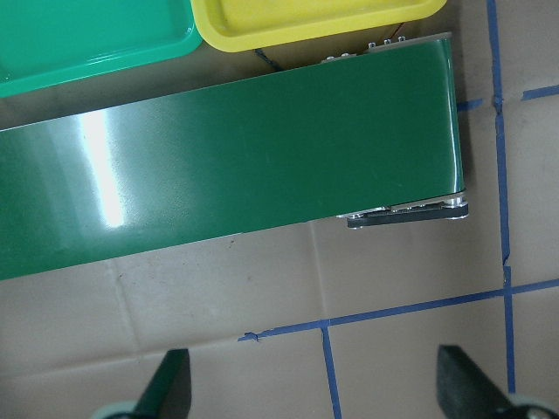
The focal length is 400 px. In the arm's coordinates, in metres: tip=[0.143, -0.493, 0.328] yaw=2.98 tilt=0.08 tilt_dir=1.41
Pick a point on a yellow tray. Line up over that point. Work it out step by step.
Yellow tray: pixel (231, 25)
Going straight down, the gripper lands at: (293, 223)
Offset right in the image ≈ -0.061 m
Offset up in the image ≈ 0.208 m
Image right, in the arm's axes = (cos(yaw), sin(yaw)) = (cos(2.98), sin(2.98)) = (-0.987, 0.161)
Image up, in the arm's axes = (-sin(yaw), cos(yaw)) = (-0.161, -0.987)
Move = offset right × image right + offset up × image up = -0.061 × (-0.987, 0.161) + 0.208 × (-0.161, -0.987) = (0.027, -0.215) m
Target = tip + move = (0.143, -0.493) + (0.027, -0.215) = (0.170, -0.708) m
Length of the move = √(0.027² + (-0.215)²) = 0.217 m
Lined up already (within 0.02 m)? 0.217 ≥ 0.02, so no
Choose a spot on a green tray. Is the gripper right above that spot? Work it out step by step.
Green tray: pixel (55, 43)
Going straight down, the gripper lands at: (293, 223)
Offset right in the image ≈ -0.253 m
Offset up in the image ≈ 0.194 m
Image right, in the arm's axes = (cos(yaw), sin(yaw)) = (cos(2.98), sin(2.98)) = (-0.987, 0.161)
Image up, in the arm's axes = (-sin(yaw), cos(yaw)) = (-0.161, -0.987)
Move = offset right × image right + offset up × image up = -0.253 × (-0.987, 0.161) + 0.194 × (-0.161, -0.987) = (0.218, -0.232) m
Target = tip + move = (0.143, -0.493) + (0.218, -0.232) = (0.361, -0.725) m
Length of the move = √(0.218² + (-0.232)²) = 0.318 m
Lined up (within 0.02 m)? 0.318 ≥ 0.02, so no
